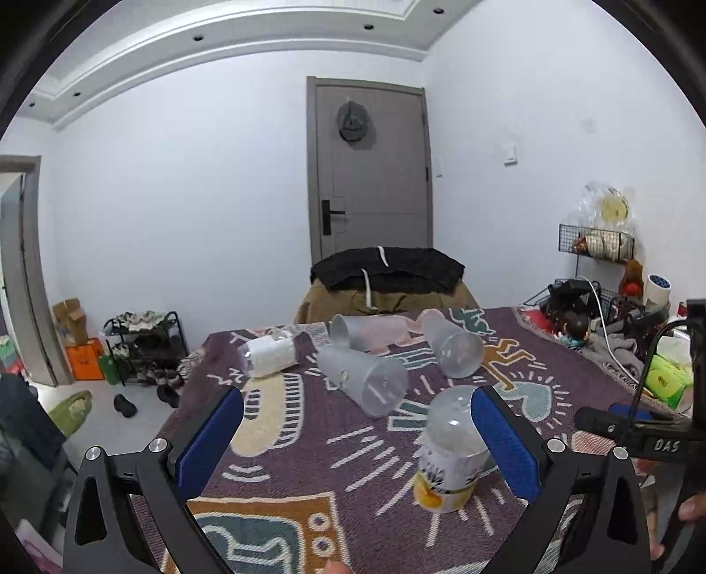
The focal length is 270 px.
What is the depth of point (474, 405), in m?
0.10
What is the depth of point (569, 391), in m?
0.35
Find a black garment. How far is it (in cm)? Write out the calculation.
Location: (418, 272)
Edge pixels: (311, 269), (463, 271)
Size in the image = sqrt((463 - 311)^2 + (271 - 269)^2) = 152 px
Physical size ≈ 47.8 cm
Depth = focal length * physical size / size in the image = 270 * 47.8 / 152 = 84.9 cm
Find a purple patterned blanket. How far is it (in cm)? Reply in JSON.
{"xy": [312, 481], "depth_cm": 25.7}
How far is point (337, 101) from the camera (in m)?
1.48
